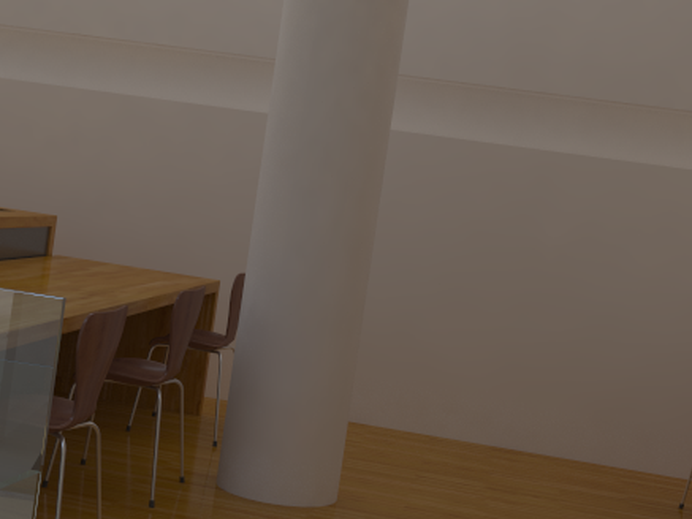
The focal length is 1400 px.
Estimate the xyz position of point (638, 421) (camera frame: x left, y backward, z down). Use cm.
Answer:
(-132, -647, 73)

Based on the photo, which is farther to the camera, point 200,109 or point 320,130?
point 200,109

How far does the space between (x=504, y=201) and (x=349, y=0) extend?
207 cm

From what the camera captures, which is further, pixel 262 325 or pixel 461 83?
pixel 461 83

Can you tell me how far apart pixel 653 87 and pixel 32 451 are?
13.6 feet

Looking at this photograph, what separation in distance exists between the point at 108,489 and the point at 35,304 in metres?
1.74

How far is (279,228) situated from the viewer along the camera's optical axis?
472 centimetres

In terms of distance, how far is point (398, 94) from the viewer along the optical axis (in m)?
6.76

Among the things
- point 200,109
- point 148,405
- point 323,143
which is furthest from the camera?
point 200,109

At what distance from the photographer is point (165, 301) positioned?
5231mm

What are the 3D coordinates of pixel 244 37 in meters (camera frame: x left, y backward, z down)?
(0.48, -6.62, -1.06)

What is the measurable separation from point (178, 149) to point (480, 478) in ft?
7.10

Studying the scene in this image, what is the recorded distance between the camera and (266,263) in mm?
4750

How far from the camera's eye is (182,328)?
4538 millimetres

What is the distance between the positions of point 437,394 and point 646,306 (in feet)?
3.37

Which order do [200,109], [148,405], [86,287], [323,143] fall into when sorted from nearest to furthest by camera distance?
[323,143] → [86,287] → [148,405] → [200,109]

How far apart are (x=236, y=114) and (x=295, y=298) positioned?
213 centimetres

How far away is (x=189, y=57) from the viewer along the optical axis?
688cm

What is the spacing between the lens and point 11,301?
9.78 ft

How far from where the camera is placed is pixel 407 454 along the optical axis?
601 centimetres

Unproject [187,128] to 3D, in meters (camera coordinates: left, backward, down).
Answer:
(0.76, -6.67, -0.62)

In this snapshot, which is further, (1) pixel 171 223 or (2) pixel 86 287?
(1) pixel 171 223

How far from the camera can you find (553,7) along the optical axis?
21.1 ft
